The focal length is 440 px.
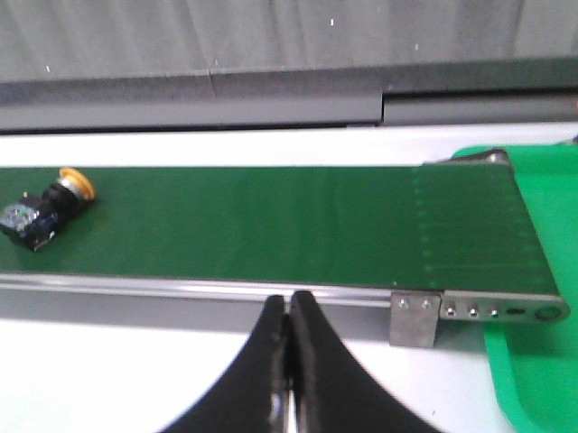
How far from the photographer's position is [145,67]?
60.3cm

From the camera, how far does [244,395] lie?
0.230 ft

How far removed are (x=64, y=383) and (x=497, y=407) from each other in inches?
13.23

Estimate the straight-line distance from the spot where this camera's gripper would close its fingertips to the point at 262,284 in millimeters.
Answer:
223

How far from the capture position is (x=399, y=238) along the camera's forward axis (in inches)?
13.93

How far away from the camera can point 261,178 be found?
43.3cm

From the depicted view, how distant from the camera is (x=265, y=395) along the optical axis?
0.070m

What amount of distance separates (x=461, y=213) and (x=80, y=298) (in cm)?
36.0

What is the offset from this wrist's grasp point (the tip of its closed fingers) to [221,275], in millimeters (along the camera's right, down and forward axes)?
(-53, 22, 228)

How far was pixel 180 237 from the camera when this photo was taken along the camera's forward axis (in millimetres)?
382

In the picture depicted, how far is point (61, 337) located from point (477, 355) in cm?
35.4

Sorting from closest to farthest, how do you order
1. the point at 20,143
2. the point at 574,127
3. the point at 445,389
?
1. the point at 445,389
2. the point at 574,127
3. the point at 20,143

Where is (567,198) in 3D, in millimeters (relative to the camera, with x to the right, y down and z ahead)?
(290, -8, 462)

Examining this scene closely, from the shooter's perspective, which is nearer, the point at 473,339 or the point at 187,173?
the point at 473,339

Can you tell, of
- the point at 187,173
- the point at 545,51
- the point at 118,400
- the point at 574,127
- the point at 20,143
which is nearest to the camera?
the point at 118,400

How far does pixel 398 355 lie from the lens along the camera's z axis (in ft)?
1.164

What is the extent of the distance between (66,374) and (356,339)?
9.59 inches

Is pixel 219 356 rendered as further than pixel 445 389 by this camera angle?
Yes

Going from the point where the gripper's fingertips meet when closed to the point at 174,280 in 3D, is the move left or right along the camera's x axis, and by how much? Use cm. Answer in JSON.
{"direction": "left", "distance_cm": 9.0}

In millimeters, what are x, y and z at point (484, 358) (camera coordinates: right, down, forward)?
(153, 118, 347)

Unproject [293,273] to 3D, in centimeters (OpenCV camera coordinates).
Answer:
(0.5, 5.2, 33.9)

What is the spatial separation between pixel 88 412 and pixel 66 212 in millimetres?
173

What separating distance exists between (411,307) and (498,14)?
1.590 ft

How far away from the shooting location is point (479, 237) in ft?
1.133

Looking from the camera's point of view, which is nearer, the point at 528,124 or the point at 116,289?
the point at 116,289

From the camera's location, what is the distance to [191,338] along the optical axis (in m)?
0.389

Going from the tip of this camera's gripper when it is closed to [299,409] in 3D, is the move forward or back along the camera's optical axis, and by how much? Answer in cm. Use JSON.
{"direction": "back", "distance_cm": 3.0}
